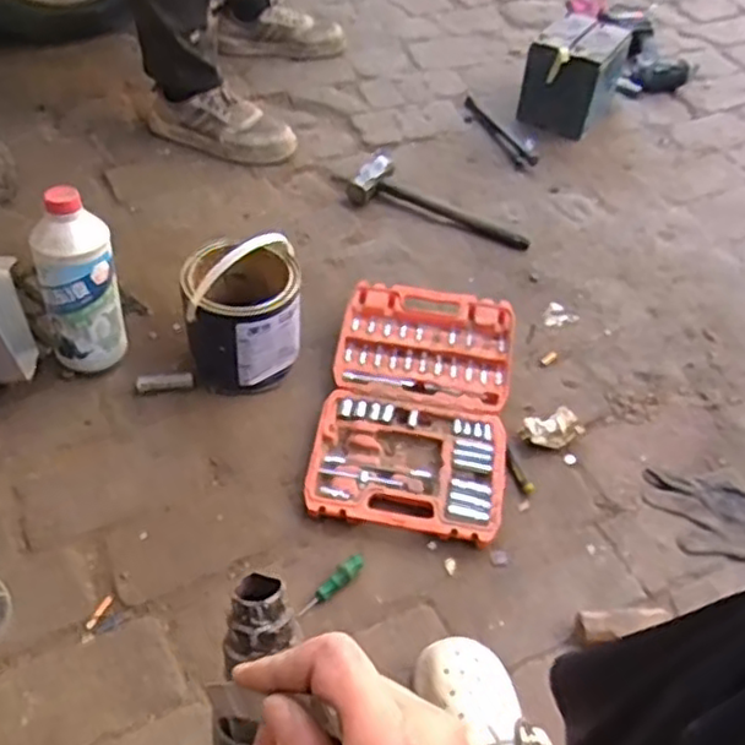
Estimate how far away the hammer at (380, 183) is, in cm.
139.2
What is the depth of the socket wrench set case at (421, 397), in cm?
109.3
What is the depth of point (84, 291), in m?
0.998
